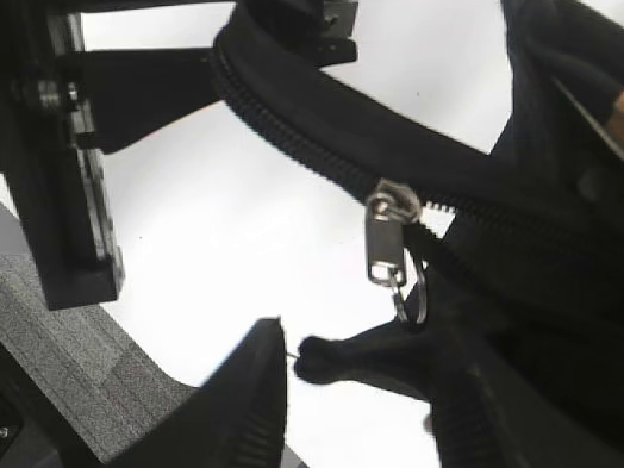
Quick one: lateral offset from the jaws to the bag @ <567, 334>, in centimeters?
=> right: 4.7 centimeters
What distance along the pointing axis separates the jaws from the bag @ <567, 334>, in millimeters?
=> 9 millimeters
